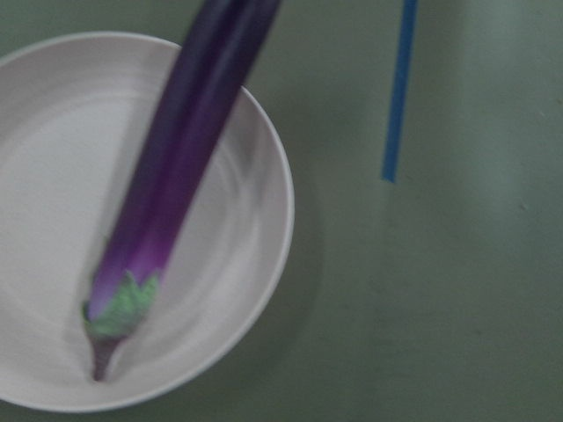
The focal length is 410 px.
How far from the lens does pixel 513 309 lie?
10.62 inches

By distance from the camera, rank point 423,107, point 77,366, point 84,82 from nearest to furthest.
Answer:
point 77,366, point 84,82, point 423,107

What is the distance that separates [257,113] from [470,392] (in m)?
0.216

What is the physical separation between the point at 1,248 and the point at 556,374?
35.4 cm

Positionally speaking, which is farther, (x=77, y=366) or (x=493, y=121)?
(x=493, y=121)

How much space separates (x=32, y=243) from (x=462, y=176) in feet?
0.918

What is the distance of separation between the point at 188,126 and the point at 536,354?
0.258m

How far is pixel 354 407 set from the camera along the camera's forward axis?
0.817 ft

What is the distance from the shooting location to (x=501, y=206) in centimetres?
28.0

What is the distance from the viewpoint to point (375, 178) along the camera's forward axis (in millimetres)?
281

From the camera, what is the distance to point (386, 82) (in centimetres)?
29.4

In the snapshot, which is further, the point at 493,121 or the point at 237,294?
the point at 493,121

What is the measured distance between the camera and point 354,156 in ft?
0.928

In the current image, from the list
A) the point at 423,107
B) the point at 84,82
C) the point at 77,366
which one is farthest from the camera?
the point at 423,107

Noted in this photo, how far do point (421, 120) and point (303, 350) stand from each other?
17.7 cm

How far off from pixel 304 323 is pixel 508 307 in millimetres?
136

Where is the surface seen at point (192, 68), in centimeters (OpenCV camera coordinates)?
(-4.9, -8.0, 22.4)

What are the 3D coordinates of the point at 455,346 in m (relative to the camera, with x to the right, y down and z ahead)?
(0.110, 0.085, 0.260)

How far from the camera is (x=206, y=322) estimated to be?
0.239 meters

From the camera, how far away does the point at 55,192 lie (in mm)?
252

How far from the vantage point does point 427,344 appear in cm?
25.8

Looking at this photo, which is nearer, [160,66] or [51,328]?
[51,328]

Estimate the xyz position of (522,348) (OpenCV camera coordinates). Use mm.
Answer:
(156, 88, 265)
